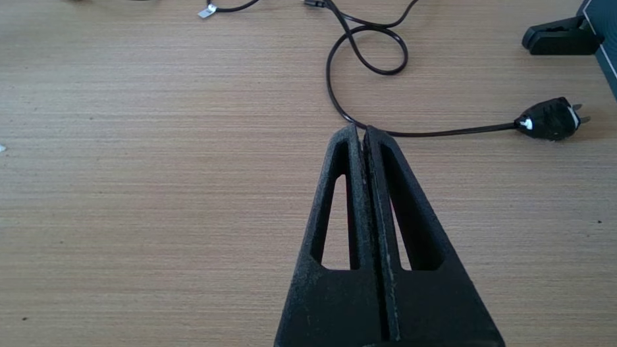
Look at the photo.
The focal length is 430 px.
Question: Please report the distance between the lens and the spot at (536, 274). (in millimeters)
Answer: 279

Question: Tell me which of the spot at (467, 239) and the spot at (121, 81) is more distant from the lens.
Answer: spot at (121, 81)

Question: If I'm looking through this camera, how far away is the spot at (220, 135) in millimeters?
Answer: 342

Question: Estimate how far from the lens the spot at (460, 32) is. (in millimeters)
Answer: 399

